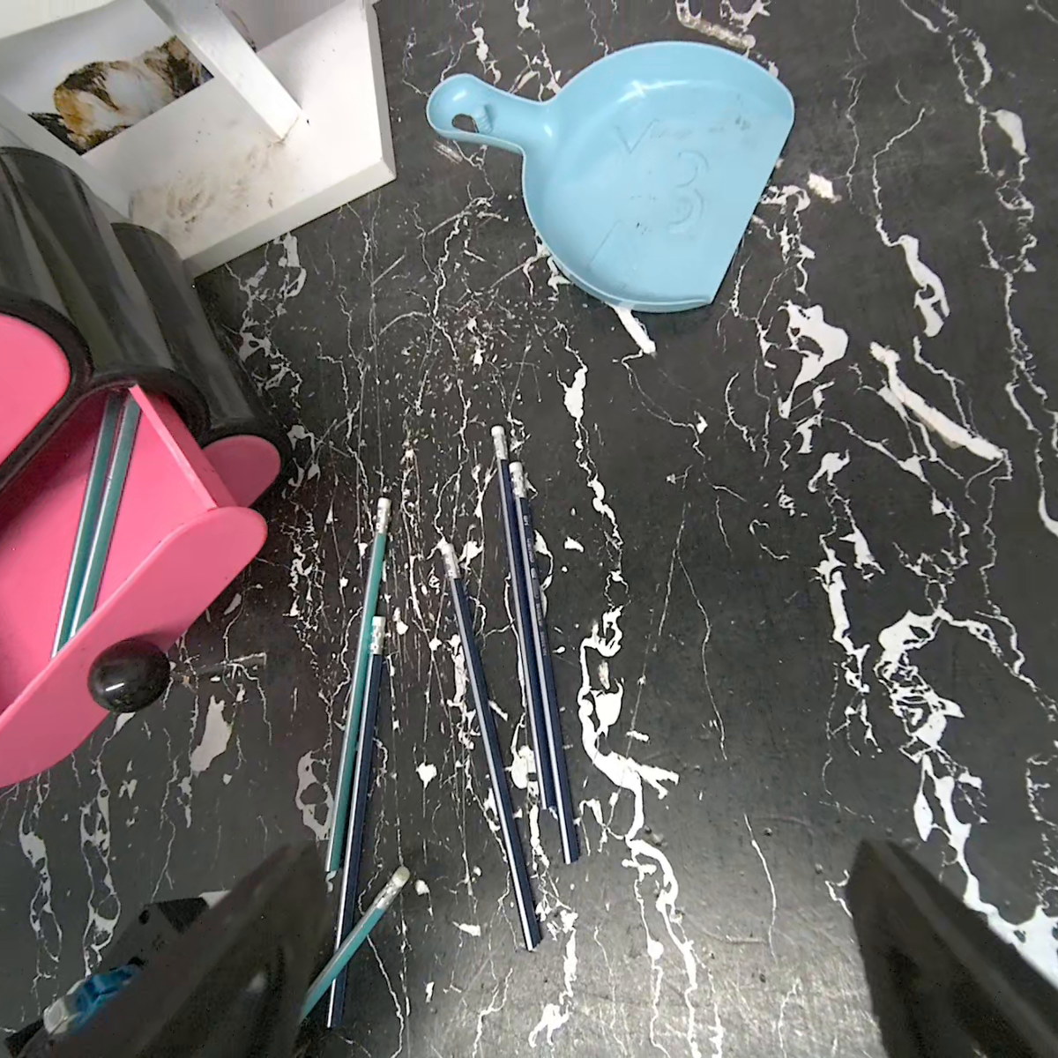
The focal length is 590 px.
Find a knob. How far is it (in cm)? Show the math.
Position in the image: (128, 677)
Edges: (109, 648), (149, 704)
Size in pixels = √((149 - 109)² + (704 - 648)²) = 69 px
Actual size ≈ 2.9 cm
Depth = focal length × actual size / size in pixels = 590 × 2.9 / 69 = 24.8 cm
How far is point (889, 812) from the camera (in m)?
0.244
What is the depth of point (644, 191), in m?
0.335
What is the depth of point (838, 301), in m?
0.293
